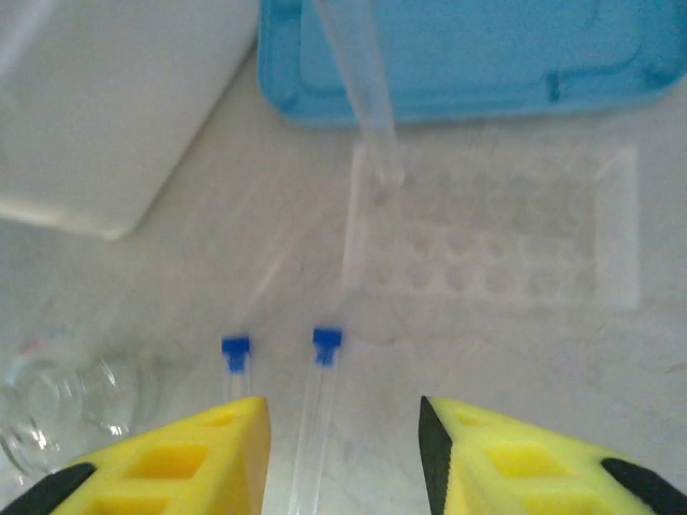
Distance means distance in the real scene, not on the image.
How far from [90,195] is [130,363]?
0.349ft

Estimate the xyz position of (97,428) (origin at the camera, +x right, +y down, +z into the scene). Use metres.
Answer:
(-0.150, 0.105, 0.259)

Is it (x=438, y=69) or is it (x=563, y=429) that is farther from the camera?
(x=438, y=69)

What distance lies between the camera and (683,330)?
0.205 m

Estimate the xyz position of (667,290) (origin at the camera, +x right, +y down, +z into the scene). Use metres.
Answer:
(0.165, 0.016, 0.210)

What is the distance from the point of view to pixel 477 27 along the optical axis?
250 millimetres

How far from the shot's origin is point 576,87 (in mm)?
233

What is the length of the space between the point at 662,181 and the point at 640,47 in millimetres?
77

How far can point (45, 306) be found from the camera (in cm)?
28.4

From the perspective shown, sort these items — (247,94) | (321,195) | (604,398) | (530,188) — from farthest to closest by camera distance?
(247,94) → (321,195) → (530,188) → (604,398)

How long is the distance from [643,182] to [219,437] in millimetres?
246

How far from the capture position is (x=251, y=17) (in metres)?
0.266

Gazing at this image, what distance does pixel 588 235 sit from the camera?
0.221 meters

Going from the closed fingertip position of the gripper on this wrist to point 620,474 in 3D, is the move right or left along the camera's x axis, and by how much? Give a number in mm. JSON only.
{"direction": "right", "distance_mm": 38}

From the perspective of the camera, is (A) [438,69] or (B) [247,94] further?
(B) [247,94]

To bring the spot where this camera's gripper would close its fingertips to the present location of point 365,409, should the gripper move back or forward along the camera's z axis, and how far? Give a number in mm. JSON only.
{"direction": "forward", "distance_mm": 136}

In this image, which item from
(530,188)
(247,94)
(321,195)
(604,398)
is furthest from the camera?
(247,94)

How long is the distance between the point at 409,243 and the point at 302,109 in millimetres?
109

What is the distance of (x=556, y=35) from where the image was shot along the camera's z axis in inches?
9.41

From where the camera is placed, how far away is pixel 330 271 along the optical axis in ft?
0.811

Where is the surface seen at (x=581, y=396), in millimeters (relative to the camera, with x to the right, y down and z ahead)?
(121, 69, 209)

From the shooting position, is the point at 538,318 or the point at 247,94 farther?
the point at 247,94

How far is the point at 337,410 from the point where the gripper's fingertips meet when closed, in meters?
0.148

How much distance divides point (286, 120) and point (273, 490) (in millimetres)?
221

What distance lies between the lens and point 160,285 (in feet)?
0.882

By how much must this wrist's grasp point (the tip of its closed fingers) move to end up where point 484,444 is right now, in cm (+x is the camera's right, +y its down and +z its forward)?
(2.2, -0.5, -2.5)

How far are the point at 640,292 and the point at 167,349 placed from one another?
26.6 cm
